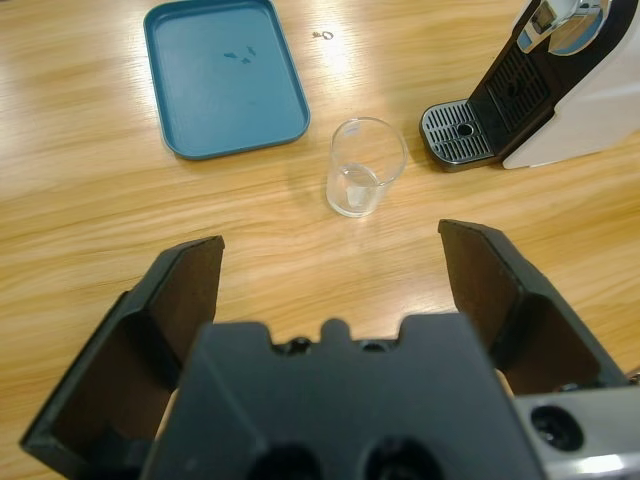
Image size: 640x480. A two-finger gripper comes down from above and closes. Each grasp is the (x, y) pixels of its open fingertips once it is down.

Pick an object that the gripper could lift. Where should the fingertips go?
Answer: [[323, 148], [404, 181]]

